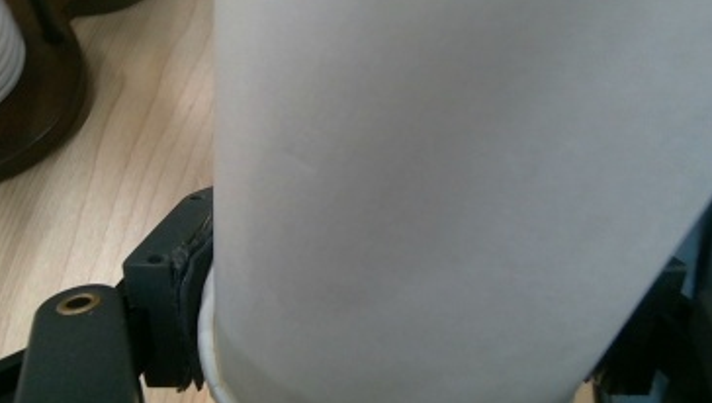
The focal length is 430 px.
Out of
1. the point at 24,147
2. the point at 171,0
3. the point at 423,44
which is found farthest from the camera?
the point at 171,0

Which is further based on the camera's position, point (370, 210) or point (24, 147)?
point (24, 147)

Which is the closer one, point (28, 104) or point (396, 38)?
point (396, 38)

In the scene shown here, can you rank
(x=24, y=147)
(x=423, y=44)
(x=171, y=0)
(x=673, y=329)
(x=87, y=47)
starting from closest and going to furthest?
(x=423, y=44) → (x=673, y=329) → (x=24, y=147) → (x=87, y=47) → (x=171, y=0)

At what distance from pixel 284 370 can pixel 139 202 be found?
139 millimetres

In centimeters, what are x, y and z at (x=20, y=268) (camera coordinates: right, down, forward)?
(-12.8, 2.6, 15.4)

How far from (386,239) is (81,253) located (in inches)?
6.17

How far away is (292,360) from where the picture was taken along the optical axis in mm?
66

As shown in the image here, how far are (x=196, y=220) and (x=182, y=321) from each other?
0.063ft

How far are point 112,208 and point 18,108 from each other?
0.054 m

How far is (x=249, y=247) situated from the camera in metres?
0.062

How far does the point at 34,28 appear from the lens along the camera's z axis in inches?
7.03

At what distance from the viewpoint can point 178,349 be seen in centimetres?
7.4

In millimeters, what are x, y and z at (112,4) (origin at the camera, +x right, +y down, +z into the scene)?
(-121, -98, 205)

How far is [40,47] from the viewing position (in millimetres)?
176

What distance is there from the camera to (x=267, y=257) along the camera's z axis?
0.061m

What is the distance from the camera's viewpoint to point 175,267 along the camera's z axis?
0.230ft

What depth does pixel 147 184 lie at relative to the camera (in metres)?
0.181

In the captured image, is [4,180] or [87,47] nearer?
[4,180]

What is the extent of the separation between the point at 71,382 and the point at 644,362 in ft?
0.292

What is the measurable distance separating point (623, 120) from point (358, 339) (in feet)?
0.141

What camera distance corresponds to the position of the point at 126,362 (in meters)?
0.054

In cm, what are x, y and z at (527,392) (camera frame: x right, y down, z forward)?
(2.6, 3.0, 6.7)
